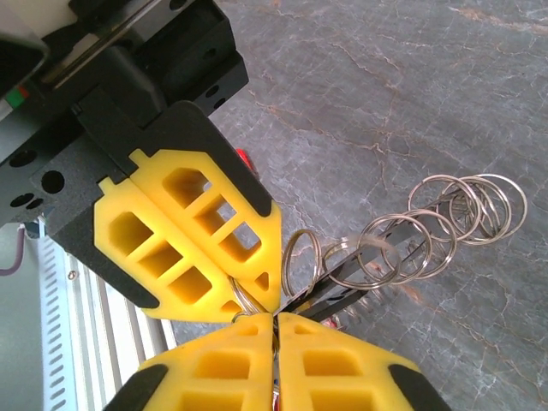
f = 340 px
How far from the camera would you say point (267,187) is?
12.7 in

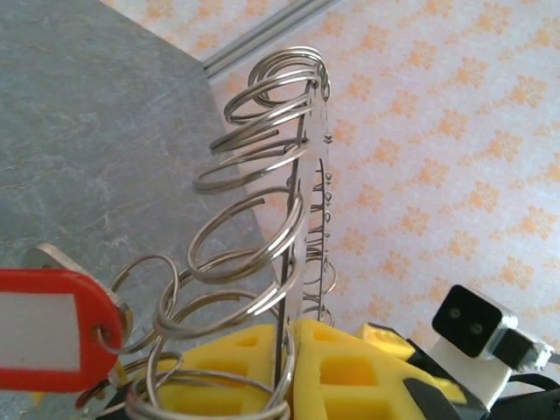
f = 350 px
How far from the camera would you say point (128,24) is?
21.8 in

